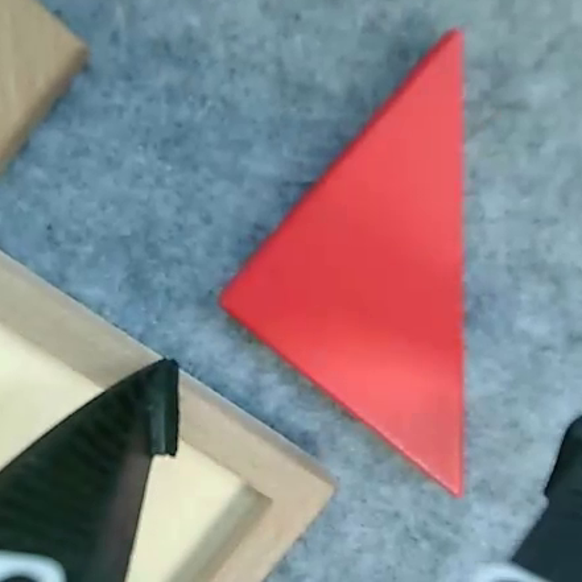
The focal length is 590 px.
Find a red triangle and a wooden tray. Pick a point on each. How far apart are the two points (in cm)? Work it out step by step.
Red triangle: pixel (386, 280), depth ~ 12.1 cm
Wooden tray: pixel (17, 297), depth ~ 12.2 cm
Offset in the image plane ~ 7.5 cm
Depth offset = 12.2 - 12.1 = 0.1 cm
Straight-line distance = sqrt(offset in the image plane**2 + depth offset**2) = sqrt(7.5**2 + 0.1**2) = 7.5 cm
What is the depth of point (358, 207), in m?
0.119
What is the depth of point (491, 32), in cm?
11.9
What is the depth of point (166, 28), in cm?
12.1
